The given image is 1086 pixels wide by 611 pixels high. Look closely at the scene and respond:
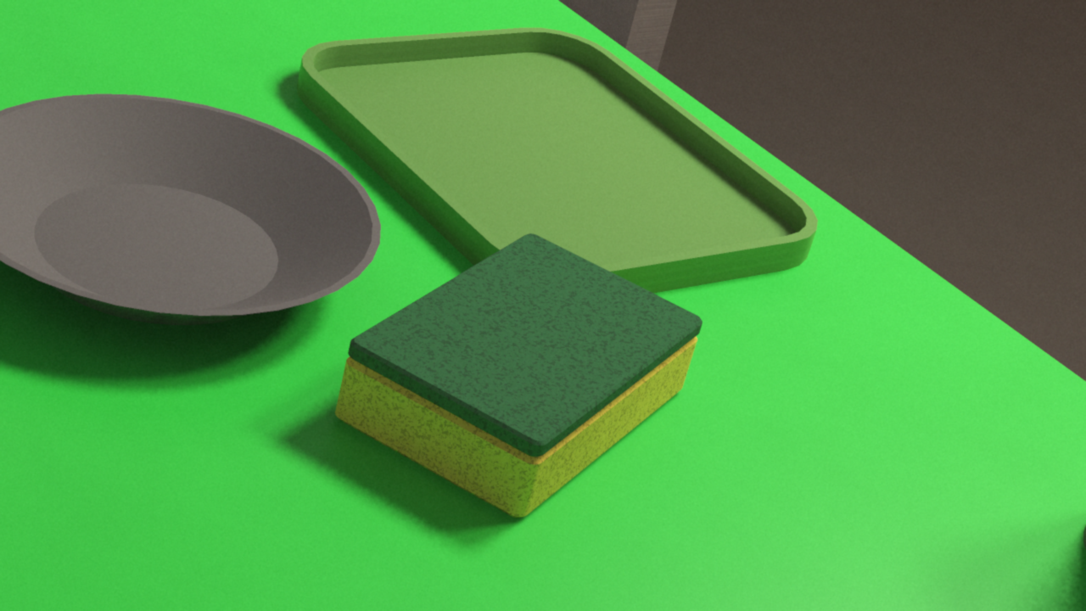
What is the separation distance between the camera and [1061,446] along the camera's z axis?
2.407ft

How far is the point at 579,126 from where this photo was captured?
86.4 centimetres

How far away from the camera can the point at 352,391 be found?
636mm

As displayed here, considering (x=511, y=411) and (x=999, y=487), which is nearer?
(x=511, y=411)

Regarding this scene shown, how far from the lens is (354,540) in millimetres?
596

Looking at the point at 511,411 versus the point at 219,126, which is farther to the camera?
the point at 219,126

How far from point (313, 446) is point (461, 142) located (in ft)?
0.744

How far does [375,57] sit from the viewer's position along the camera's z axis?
0.868 m

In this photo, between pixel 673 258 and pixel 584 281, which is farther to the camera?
pixel 673 258

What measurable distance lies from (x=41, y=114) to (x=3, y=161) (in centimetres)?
3.0

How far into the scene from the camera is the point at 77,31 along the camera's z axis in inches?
33.04

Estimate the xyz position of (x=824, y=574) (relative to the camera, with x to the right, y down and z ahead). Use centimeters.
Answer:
(8.7, 8.3, 63.4)

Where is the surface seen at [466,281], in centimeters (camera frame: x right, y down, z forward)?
(-2.5, -0.8, 67.8)

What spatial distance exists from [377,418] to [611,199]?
0.684 ft

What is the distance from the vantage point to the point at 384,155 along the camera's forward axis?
787 millimetres

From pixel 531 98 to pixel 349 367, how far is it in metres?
0.271

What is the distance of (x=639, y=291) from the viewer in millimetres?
698
